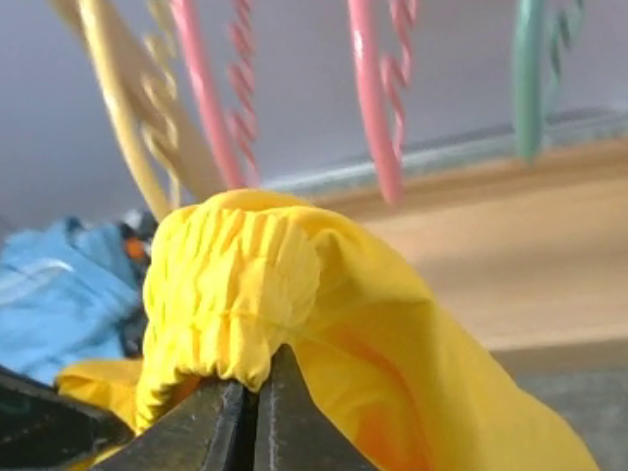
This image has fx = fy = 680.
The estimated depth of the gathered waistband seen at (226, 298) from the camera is 125 mm.
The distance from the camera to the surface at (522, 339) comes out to 610 mm.
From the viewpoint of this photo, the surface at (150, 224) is 838 mm away.
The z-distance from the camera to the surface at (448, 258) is 751 mm.
